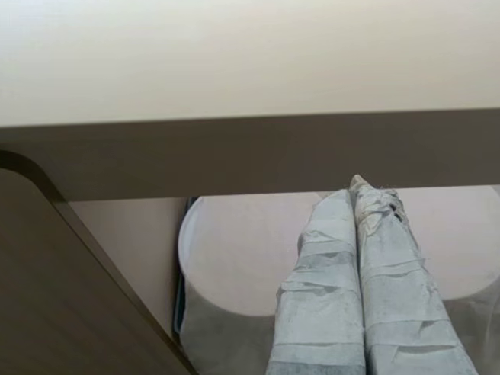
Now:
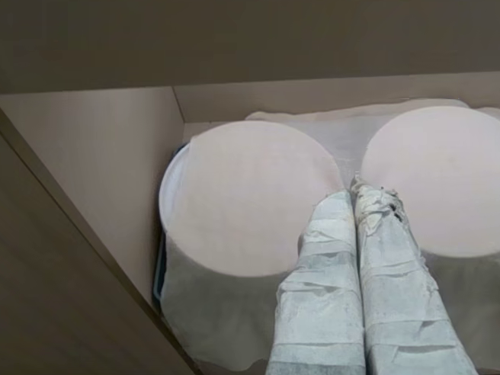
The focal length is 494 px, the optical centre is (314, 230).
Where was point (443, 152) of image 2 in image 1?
[425, 204]
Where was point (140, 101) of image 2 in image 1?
hidden
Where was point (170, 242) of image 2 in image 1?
[188, 285]
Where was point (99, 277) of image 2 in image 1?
[132, 321]
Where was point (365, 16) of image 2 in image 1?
[352, 158]
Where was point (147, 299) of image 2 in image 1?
[168, 332]
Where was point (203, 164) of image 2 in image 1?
[216, 213]
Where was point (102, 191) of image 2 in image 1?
[136, 251]
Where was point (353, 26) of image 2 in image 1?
[343, 163]
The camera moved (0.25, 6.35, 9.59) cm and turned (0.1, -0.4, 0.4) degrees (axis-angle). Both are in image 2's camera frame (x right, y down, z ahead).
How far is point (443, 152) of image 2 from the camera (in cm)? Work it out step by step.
In image 1: (425, 204)
Lens distortion: small
Without the rotation = (425, 204) rotated by (-0.1, 0.4, -0.4) degrees = (428, 204)
Disparity in y = 204 − 152 = 52 px
Pixels from centre = 204 − 230 = -26 px
Depth = (focal length × move down − pixels from centre × move ahead) / disparity = (494 × 6.35 − (-26) × 9.59) / 52 = (3136.9 − (-249.34)) / 52 = 3386.24 / 52 = 65.1 cm
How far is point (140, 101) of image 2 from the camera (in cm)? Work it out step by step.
In image 1: hidden, so can't triangulate
Depth by eye ≈ 58.7 cm
